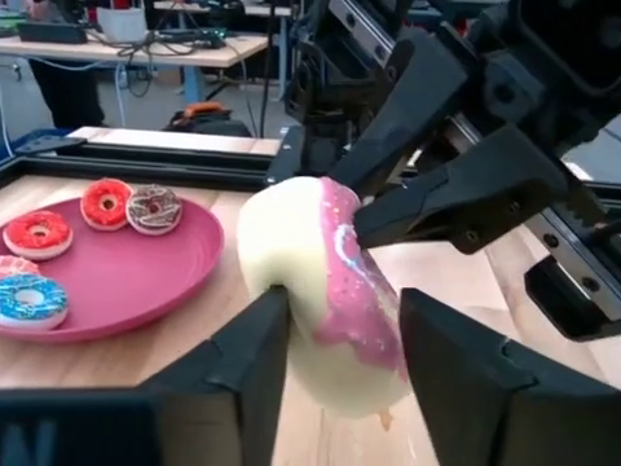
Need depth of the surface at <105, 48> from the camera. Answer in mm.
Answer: The camera is 1639 mm from the surface at <105, 48>.
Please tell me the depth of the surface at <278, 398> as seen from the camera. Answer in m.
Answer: The surface at <278, 398> sits about 0.093 m away.
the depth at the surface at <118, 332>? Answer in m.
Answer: The depth is 0.278 m.
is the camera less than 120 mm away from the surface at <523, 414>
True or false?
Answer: True.
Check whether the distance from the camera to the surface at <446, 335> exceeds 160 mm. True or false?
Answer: False.
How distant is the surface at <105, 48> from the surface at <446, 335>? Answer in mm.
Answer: About 1921 mm apart.
